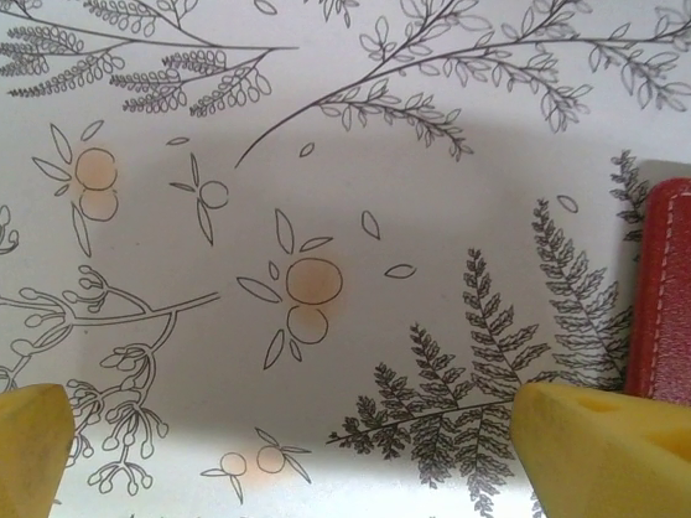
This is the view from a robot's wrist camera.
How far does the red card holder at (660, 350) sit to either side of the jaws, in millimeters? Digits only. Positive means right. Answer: 74
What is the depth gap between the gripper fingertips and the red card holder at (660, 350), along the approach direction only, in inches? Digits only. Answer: 0.4
